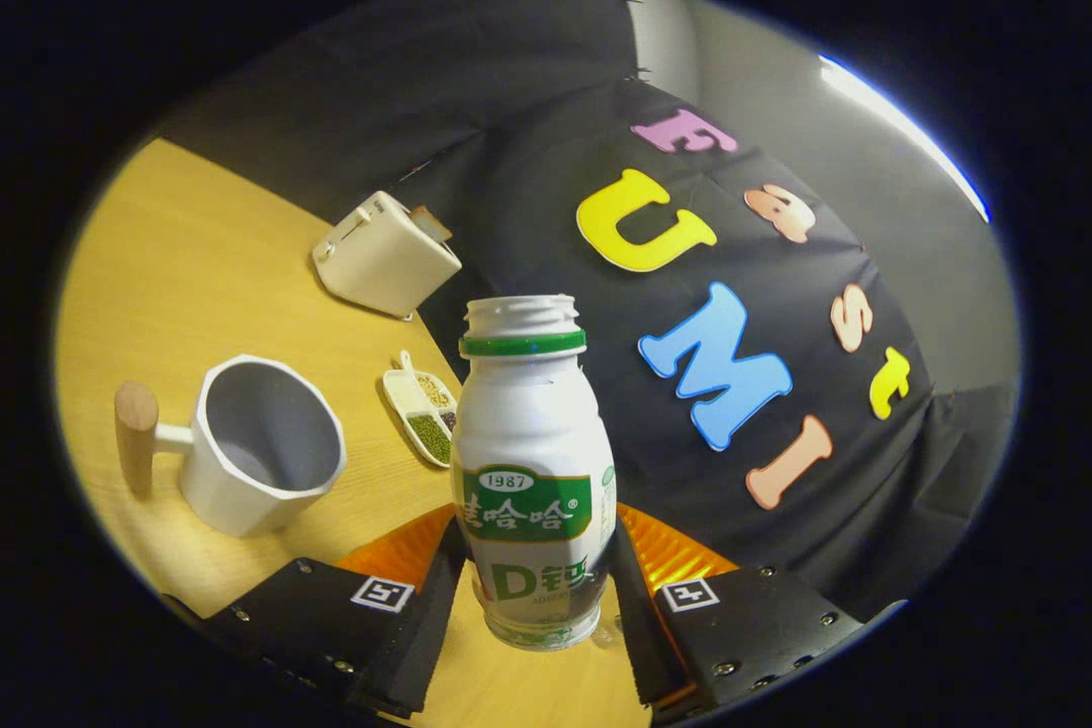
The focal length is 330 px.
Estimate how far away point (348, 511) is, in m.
0.216
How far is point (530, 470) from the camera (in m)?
0.087
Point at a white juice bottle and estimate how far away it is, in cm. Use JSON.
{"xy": [531, 466], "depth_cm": 8.7}
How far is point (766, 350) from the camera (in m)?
0.672
